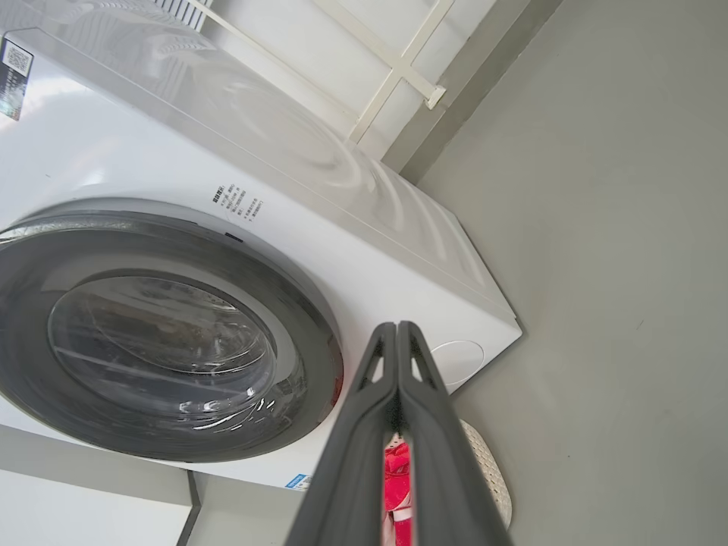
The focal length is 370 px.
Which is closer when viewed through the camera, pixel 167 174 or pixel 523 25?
pixel 167 174

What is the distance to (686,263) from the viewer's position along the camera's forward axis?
456 millimetres

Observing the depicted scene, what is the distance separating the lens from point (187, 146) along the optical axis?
40.4 centimetres

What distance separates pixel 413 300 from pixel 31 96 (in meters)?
0.468

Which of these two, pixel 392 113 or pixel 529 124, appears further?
pixel 392 113

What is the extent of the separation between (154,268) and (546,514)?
58.8 centimetres

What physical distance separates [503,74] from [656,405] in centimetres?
104.3

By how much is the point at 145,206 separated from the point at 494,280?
613 mm

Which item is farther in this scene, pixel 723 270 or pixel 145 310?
pixel 145 310

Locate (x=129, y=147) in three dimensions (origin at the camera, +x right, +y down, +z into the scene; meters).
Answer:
(-0.239, -0.127, 0.399)

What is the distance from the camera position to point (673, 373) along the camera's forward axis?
41.1cm

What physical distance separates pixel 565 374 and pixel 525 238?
0.304 metres

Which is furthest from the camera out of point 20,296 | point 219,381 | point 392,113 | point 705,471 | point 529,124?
point 392,113

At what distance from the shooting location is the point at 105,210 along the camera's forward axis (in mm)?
408

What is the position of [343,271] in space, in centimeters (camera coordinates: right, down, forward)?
(-2.8, -0.2, 49.9)

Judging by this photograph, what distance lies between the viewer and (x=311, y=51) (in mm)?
1260

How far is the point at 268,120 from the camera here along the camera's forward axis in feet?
1.967

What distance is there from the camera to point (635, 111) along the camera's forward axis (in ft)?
2.109

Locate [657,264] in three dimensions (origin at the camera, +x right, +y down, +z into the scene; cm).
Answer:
(40.3, -1.3, 49.0)

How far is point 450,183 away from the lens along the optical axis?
1.110 metres

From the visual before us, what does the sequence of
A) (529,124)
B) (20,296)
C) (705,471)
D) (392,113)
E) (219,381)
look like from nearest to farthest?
(705,471), (20,296), (219,381), (529,124), (392,113)

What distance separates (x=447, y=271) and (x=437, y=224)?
0.681ft

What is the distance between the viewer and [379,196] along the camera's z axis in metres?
0.661
